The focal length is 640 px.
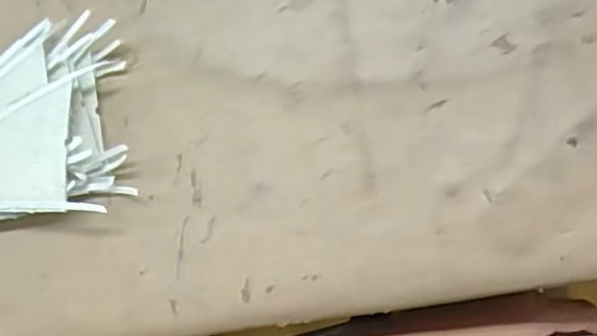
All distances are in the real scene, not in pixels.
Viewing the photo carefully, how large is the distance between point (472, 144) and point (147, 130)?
0.161 metres

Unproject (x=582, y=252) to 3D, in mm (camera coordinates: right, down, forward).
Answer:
(129, 39, 315)

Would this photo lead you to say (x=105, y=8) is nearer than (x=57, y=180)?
No

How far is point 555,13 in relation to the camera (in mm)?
326

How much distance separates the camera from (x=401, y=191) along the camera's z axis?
318 mm

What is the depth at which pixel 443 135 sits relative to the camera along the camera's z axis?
1.051 ft

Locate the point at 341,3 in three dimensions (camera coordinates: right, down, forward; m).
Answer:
(0.020, -0.082, 0.328)

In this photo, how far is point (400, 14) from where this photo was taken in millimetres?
328

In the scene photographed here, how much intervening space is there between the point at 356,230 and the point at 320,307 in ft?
0.136

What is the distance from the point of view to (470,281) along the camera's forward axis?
0.316 m

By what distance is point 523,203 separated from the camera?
316mm

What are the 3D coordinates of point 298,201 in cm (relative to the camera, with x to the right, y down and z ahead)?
(-0.1, 1.7, 31.9)

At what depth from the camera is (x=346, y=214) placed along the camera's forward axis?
318 millimetres

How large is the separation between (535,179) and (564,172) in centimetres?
1.3

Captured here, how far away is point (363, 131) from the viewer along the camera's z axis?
1.052 feet

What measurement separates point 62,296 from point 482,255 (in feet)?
0.683

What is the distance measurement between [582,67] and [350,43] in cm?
10.8

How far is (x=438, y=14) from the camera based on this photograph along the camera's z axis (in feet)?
1.075

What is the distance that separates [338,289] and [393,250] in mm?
32
